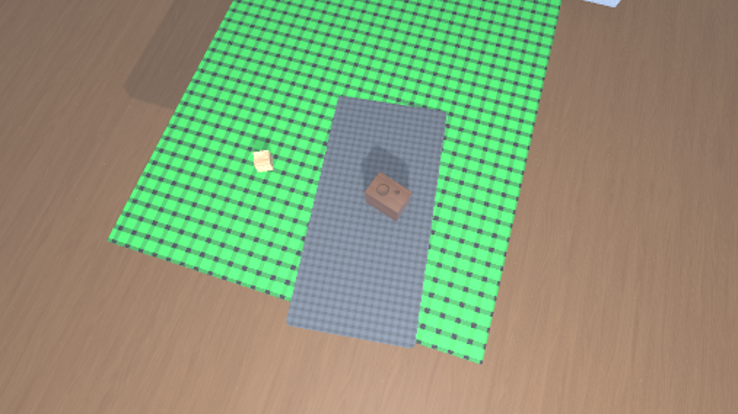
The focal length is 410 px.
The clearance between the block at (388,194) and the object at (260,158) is 18.5 centimetres.
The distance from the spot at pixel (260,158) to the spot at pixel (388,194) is 24.9 centimetres.
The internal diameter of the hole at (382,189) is 2.3 centimetres.
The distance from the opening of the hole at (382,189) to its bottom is 0.8 centimetres.
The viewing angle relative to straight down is 18°.
